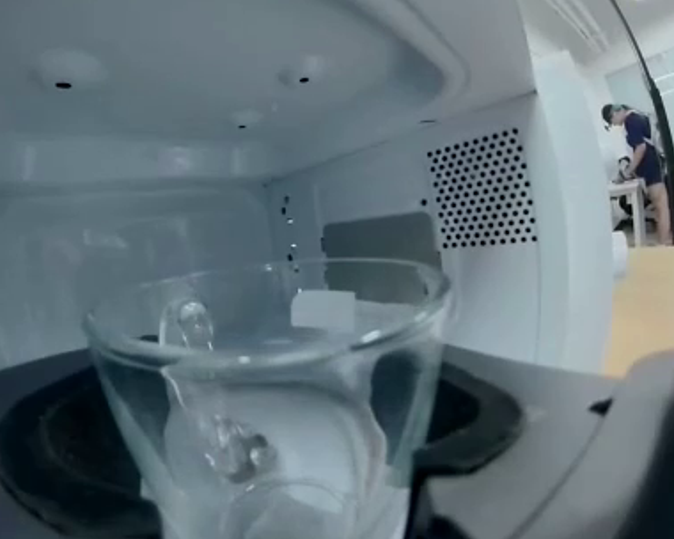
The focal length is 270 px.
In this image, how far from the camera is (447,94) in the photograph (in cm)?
11.6

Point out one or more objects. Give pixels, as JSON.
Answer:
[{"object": "dark round turntable", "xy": [68, 454]}]

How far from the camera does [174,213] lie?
211 millimetres

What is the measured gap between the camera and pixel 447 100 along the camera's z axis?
0.404ft

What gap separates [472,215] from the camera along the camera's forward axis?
0.165m

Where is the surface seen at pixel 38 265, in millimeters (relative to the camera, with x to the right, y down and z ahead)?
(-222, 11, 127)

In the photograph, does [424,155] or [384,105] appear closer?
[384,105]

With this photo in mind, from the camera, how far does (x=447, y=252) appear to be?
0.182 metres

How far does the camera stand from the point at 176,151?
16.5cm

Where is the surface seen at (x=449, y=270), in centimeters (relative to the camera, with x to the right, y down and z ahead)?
(7.6, 0.2, 18.4)

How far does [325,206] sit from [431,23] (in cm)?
19.1

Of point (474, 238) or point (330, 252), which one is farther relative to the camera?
point (330, 252)

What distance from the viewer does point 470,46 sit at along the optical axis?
7.2cm

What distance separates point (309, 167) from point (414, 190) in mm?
105

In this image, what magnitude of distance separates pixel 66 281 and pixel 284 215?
22.0 cm

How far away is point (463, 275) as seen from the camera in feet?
0.586

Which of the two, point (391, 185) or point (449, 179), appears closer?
point (449, 179)

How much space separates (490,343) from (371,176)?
145mm
